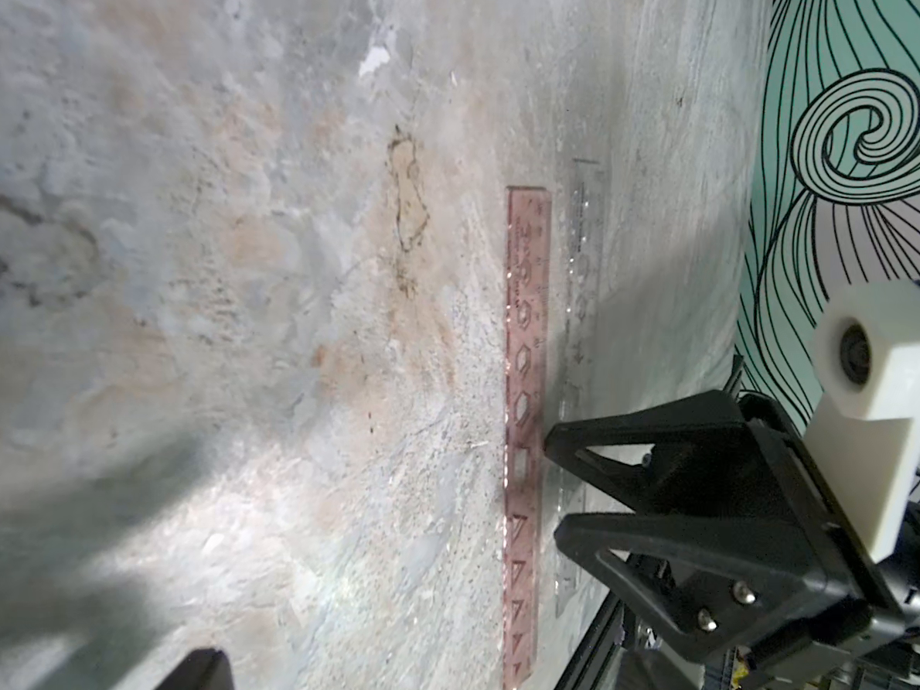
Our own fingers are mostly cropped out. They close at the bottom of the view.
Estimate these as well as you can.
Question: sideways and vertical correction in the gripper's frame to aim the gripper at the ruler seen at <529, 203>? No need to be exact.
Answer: 4 centimeters to the right, 6 centimeters up

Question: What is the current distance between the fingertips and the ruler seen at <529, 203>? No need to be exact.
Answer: 15 centimeters

